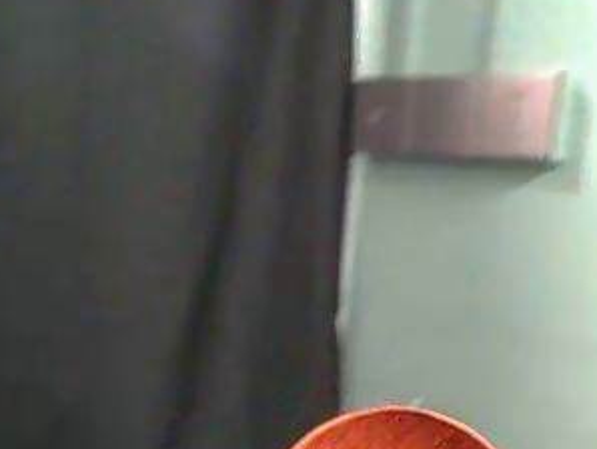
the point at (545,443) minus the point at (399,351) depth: -13.6 centimeters
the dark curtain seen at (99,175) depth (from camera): 84.7 centimeters
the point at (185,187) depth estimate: 90.1 centimeters
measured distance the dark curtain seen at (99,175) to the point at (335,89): 29.5 centimeters
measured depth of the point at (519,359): 83.2 centimeters
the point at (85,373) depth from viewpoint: 86.9 centimeters
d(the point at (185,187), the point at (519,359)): 41.6 centimeters
